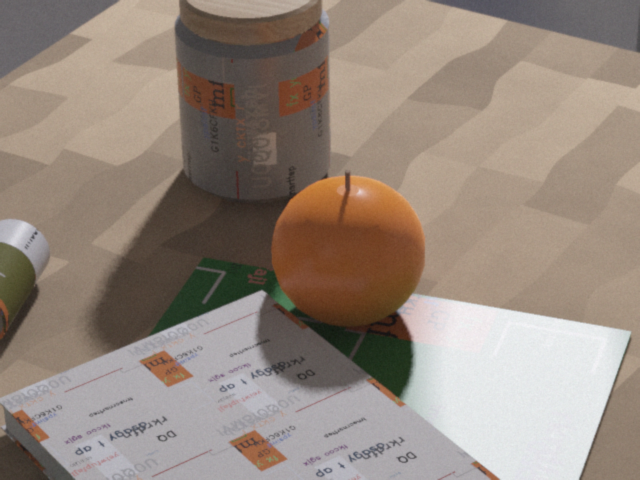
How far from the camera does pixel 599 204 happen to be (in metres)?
1.045

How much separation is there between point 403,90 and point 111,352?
310mm

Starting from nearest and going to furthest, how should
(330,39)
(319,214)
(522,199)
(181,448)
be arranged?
(181,448), (319,214), (522,199), (330,39)

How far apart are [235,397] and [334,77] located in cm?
33.0

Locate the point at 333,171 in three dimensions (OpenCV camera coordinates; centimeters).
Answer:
(0.7, -3.6, 107.7)

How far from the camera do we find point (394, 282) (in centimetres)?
92.0

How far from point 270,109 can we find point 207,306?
0.367ft

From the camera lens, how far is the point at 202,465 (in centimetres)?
84.2

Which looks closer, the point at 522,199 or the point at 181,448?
the point at 181,448

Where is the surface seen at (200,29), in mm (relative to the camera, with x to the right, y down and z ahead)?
(-59, -104, 1004)

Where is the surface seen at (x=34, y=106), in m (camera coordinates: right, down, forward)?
(-0.161, -0.075, 1.143)

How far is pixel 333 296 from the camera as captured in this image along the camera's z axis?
3.012 feet

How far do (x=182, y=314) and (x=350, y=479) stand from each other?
0.164 meters

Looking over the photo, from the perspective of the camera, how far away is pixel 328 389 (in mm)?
885

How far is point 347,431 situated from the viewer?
2.821ft

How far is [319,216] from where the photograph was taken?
0.918m

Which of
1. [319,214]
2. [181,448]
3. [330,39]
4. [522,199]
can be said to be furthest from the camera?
[330,39]

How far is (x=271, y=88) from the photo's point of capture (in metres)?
1.009

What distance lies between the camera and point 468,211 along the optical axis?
104.1 cm

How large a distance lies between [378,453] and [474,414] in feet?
0.215

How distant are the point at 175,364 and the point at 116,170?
20.7 cm

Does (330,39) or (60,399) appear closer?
(60,399)

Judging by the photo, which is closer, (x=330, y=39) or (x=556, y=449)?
(x=556, y=449)
